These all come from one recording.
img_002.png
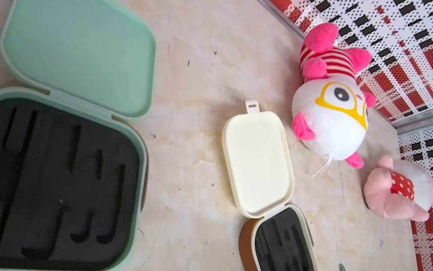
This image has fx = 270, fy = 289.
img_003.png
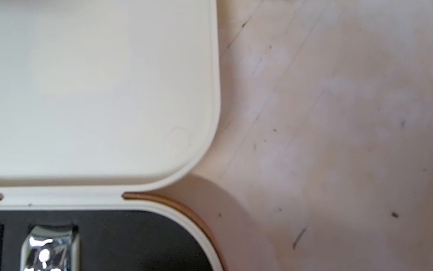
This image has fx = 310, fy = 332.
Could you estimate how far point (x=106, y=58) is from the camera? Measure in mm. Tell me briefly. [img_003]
Point (x=106, y=58) sits 118 mm from the camera.
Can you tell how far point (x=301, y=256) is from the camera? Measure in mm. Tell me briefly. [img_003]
The distance from the camera to point (x=301, y=256) is 120 mm.
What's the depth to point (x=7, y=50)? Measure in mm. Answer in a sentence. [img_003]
The distance from the camera to point (x=7, y=50) comes out to 116 mm.
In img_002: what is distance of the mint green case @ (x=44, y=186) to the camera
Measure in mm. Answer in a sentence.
In camera coordinates, the mint green case @ (x=44, y=186) has a depth of 172 mm.
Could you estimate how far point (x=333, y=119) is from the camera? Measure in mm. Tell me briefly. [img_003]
The camera depth at point (x=333, y=119) is 127 mm.
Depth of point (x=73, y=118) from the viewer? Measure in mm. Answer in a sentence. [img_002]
Seen from the camera, point (x=73, y=118) lies at a depth of 196 mm.
